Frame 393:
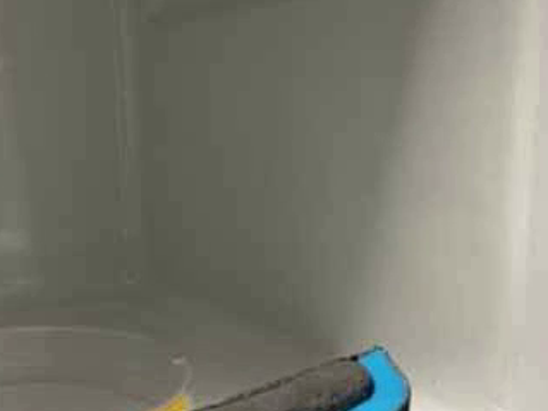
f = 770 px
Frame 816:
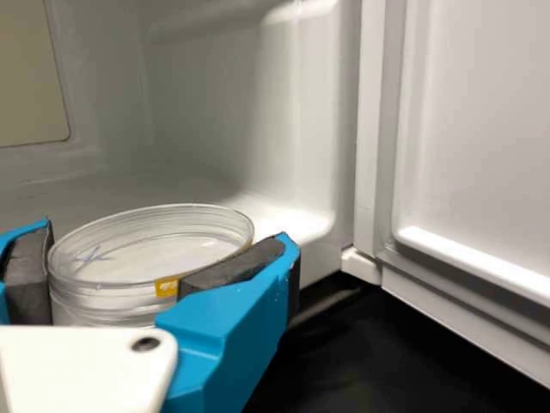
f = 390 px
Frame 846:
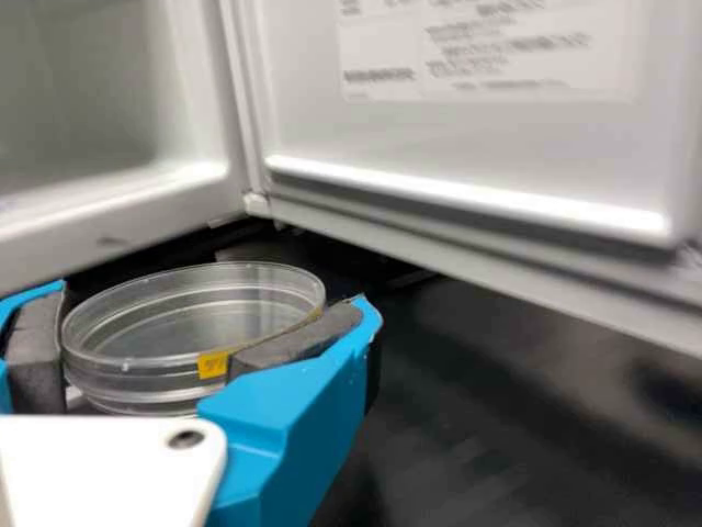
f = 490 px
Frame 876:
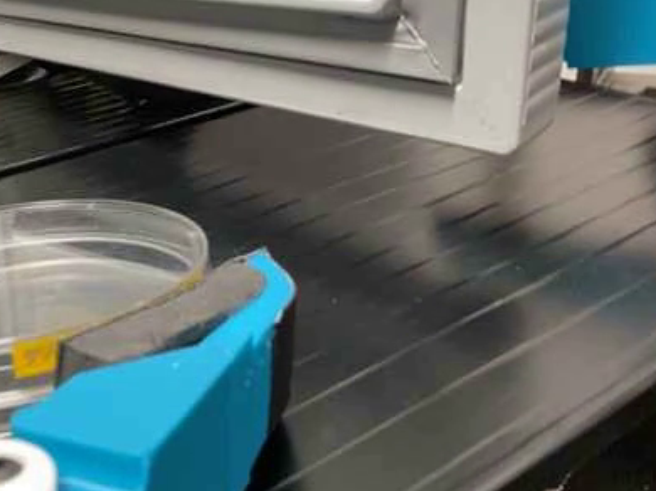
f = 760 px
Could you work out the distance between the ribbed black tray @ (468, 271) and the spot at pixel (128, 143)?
7.4 in
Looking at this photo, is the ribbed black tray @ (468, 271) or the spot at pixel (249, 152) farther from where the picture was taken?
the spot at pixel (249, 152)
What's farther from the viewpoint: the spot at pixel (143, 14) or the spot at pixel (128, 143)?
the spot at pixel (128, 143)
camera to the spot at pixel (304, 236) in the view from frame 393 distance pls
9.8 in
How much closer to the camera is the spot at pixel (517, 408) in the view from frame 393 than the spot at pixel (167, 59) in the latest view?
4.6 in
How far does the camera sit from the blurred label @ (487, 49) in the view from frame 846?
7.6 in
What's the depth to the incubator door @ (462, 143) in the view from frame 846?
8.5 in
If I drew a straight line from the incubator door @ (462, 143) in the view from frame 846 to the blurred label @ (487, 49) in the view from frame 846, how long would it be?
1.5 in
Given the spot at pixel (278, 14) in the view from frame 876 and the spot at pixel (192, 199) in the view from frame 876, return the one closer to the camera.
the spot at pixel (278, 14) in the view from frame 876
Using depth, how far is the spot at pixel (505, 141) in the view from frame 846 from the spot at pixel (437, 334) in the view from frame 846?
4.5 in
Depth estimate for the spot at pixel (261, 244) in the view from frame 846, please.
15.2 in
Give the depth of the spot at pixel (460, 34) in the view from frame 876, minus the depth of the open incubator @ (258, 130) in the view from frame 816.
-2.1 in
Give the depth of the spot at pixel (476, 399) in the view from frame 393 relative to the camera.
7.7 in
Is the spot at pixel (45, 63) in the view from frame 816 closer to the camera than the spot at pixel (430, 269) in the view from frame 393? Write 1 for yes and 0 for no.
0
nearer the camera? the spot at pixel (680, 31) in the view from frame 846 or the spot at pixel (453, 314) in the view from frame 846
the spot at pixel (680, 31) in the view from frame 846
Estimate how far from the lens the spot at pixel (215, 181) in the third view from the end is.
13.4 in
